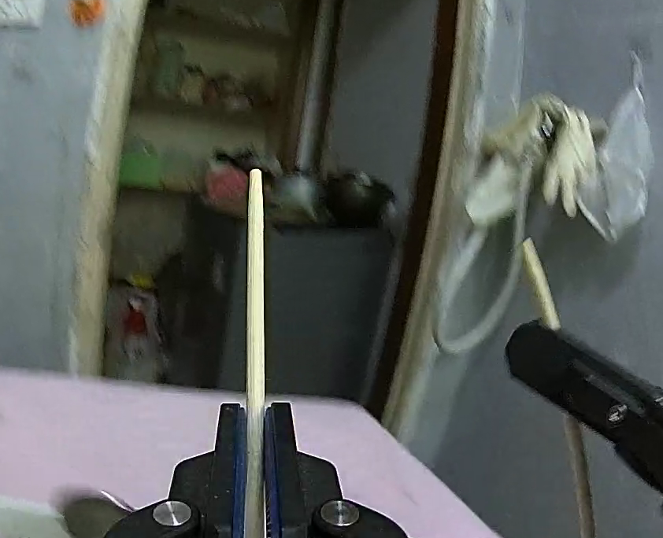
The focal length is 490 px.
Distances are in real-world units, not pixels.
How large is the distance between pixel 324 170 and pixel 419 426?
3.850 feet

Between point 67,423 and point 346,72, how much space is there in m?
1.754

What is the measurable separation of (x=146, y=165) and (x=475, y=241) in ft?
4.585

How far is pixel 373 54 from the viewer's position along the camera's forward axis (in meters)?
1.654

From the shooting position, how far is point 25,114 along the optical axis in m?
0.619

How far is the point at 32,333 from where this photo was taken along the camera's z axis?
2.295 ft

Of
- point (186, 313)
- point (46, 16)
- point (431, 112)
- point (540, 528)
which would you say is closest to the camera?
point (46, 16)

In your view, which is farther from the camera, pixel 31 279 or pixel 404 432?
pixel 404 432

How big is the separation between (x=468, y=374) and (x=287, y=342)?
1.688 ft

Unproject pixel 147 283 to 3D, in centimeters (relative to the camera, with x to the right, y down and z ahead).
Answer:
(-74.1, 5.6, 185.8)

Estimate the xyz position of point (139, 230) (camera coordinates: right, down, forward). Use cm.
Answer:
(-81.6, -17.1, 195.6)

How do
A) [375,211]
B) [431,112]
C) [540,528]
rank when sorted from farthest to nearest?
[375,211]
[431,112]
[540,528]

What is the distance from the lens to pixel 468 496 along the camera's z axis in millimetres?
1030

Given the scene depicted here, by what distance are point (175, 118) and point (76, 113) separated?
54.88 inches

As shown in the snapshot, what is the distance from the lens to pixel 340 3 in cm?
190.9

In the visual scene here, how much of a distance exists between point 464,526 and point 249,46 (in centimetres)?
213.3

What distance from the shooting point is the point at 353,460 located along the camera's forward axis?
465 millimetres

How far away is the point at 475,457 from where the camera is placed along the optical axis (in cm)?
103.9

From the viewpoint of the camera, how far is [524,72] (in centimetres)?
99.4

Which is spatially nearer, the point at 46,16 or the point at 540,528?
the point at 46,16

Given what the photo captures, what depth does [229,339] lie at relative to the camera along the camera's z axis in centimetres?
125.0

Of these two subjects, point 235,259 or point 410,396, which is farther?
point 235,259

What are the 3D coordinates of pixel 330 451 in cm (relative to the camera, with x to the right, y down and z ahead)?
(0.3, 18.7, 47.5)
